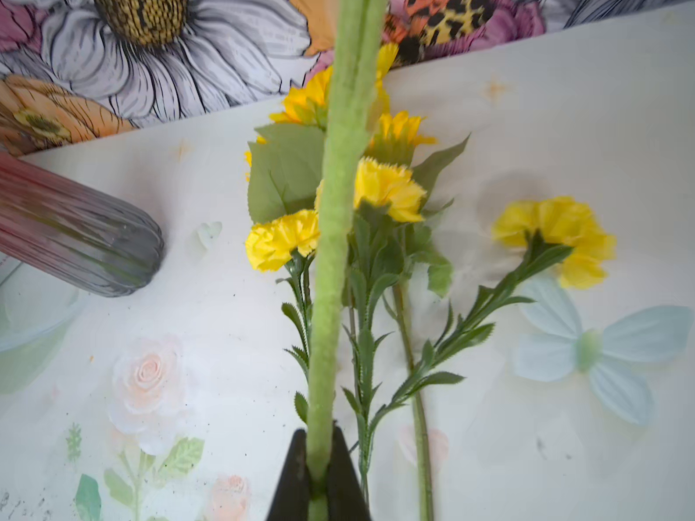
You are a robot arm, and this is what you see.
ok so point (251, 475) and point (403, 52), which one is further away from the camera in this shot point (403, 52)
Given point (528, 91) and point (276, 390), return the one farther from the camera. point (528, 91)
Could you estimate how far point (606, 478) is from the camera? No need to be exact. 22 cm
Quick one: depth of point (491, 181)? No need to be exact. 29 cm
